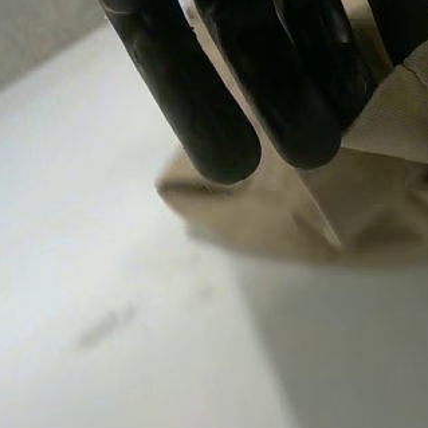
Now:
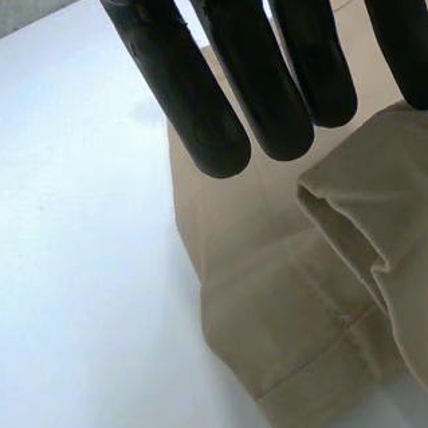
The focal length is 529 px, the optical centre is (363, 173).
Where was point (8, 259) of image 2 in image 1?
[145, 134]
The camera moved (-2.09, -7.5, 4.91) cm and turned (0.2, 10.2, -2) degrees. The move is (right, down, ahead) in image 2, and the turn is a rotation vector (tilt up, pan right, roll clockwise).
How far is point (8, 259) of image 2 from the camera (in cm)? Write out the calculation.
Match in image 1: (145, 134)
Lens distortion: small
With the camera's turn undone = (145, 134) rotated by (-0.2, -10.2, 2) degrees = (27, 122)
Shift in y = 122 − 259 = -137 px
Pixels from centre = 122 − 173 = -51 px
Depth = (focal length × move down − pixels from centre × move ahead) / shift = (529 × (-7.5) − (-51) × 4.91) / (-137) = (-3967.5 − (-250.41)) / (-137) = -3717.09 / (-137) = 27.1 cm
